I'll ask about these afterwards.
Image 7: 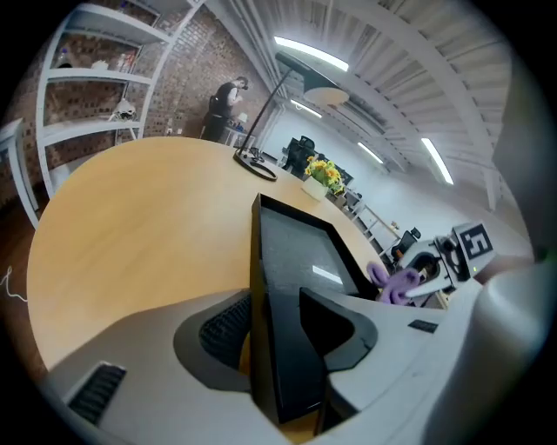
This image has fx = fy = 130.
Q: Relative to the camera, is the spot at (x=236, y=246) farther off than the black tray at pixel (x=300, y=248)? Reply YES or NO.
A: NO
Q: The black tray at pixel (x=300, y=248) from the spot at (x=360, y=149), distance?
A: 5832 mm
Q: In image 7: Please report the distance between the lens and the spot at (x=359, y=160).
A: 4450 mm
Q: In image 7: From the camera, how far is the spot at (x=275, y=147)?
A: 4885 mm
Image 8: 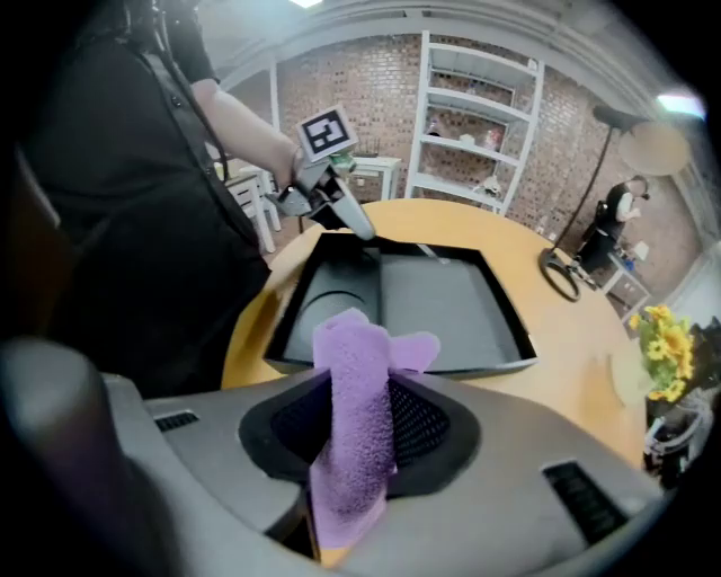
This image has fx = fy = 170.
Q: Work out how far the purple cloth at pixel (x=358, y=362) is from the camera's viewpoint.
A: 97 mm
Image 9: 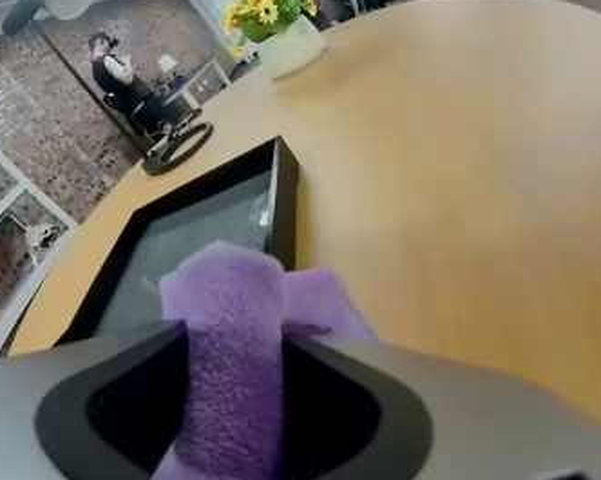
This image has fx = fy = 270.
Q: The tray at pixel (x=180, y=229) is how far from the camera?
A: 266 mm
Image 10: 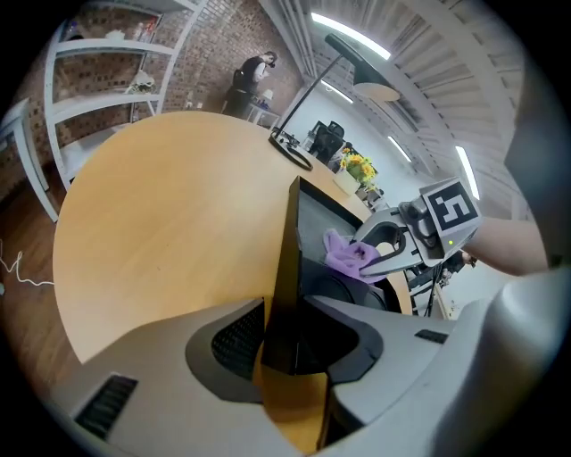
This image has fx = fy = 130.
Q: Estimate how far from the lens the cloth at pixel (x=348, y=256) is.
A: 186 mm
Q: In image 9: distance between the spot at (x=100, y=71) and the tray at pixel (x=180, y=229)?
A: 2565 mm
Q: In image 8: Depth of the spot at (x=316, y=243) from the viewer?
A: 274 mm
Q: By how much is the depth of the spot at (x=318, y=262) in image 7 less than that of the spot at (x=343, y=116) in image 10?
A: 3437 mm
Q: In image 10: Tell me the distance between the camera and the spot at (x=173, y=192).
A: 138 mm
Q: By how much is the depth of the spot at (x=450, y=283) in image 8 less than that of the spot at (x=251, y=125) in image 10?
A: 268 mm
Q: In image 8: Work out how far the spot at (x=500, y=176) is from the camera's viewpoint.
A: 1461 mm
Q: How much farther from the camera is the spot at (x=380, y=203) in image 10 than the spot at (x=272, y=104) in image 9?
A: 3816 mm
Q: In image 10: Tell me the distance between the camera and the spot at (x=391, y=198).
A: 4191 mm
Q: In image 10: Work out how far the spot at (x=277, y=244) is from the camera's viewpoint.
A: 174 mm
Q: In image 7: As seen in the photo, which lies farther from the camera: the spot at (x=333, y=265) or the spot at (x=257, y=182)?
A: the spot at (x=257, y=182)
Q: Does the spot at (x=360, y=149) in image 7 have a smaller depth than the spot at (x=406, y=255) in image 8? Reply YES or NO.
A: NO
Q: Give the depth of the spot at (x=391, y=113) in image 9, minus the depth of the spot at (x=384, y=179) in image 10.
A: -3970 mm
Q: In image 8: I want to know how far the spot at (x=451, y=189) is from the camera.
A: 1405 mm
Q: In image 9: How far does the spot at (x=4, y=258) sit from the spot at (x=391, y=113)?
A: 2427 mm
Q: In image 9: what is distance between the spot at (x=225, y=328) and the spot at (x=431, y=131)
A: 191 mm
